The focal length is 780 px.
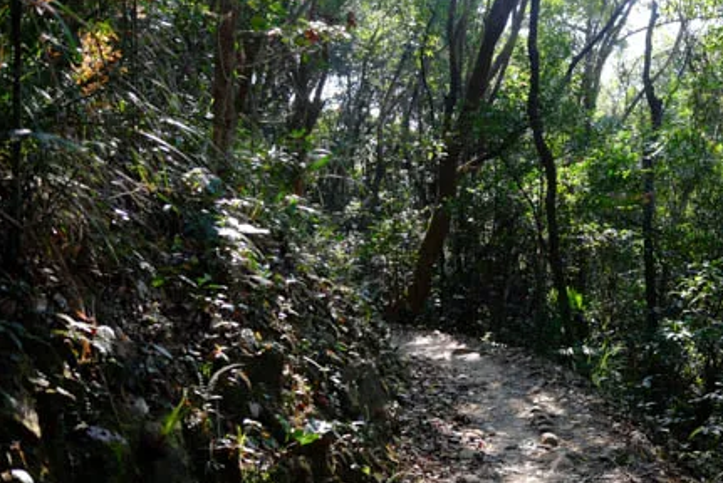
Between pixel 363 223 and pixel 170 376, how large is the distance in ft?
48.8

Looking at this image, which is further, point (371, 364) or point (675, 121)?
point (675, 121)

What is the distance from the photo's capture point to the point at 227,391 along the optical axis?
4256 millimetres

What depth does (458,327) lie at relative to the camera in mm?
15036

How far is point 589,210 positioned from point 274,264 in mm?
9061

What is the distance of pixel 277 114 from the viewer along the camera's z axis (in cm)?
1637

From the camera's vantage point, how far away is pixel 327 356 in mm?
6003

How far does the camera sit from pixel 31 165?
3.25 meters

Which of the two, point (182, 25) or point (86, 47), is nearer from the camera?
point (86, 47)

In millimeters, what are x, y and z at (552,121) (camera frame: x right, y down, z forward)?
(3485, -2189, 13929)

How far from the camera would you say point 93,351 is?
11.1 feet

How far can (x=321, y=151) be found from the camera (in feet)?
21.4

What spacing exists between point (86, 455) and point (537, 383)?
7138 millimetres

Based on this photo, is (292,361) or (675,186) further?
(675,186)

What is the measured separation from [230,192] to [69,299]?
2291 mm

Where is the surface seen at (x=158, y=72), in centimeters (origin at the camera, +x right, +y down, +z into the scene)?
(-124, -105, 500)

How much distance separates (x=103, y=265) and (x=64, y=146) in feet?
2.60

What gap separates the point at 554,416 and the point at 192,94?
4.71 m

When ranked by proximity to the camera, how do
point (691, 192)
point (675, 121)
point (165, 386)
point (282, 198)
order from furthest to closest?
point (675, 121)
point (691, 192)
point (282, 198)
point (165, 386)

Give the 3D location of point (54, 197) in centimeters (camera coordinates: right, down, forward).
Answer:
(-122, -18, 330)

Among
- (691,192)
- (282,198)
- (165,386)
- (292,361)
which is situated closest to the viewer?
(165,386)

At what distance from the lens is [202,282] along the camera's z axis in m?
4.54

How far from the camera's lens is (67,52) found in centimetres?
366
